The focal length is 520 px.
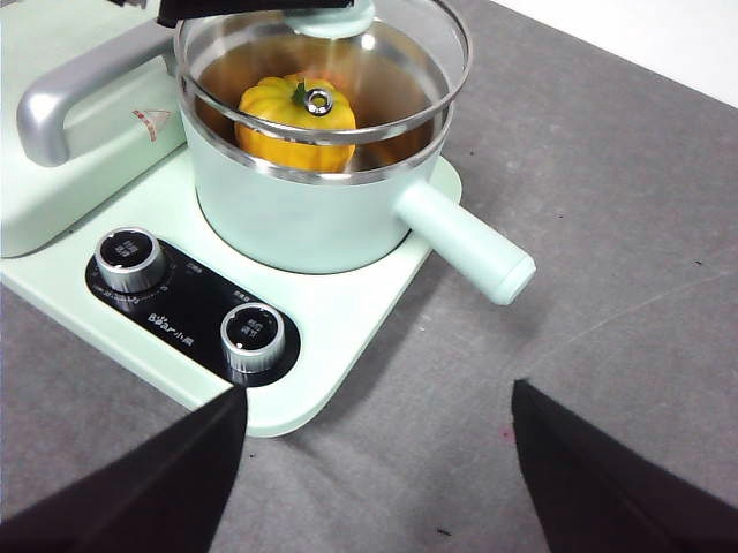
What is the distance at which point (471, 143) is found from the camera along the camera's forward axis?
0.514m

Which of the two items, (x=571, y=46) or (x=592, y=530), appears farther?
(x=571, y=46)

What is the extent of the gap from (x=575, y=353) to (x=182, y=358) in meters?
0.278

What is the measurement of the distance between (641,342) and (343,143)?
293mm

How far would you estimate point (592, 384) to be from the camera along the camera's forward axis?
37.9 cm

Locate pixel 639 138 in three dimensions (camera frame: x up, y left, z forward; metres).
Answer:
(0.147, -0.282, 0.564)

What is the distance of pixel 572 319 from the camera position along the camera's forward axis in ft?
1.344

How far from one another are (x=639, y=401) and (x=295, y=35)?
351 mm

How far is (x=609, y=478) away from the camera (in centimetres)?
7.9

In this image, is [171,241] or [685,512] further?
[171,241]

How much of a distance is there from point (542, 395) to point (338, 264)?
22.1cm

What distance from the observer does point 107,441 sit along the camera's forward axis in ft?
0.989

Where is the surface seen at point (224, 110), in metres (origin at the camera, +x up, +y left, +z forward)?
(0.081, 0.076, 0.257)

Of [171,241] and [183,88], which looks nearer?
[183,88]

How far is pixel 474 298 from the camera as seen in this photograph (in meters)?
0.406

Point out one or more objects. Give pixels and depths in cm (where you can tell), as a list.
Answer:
- small steamer [301,212]: 27.9 cm
- pumpkin [278,116]
- lid [392,59]: 33.7 cm

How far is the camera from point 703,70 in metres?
0.631

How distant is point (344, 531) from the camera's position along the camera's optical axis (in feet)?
0.972
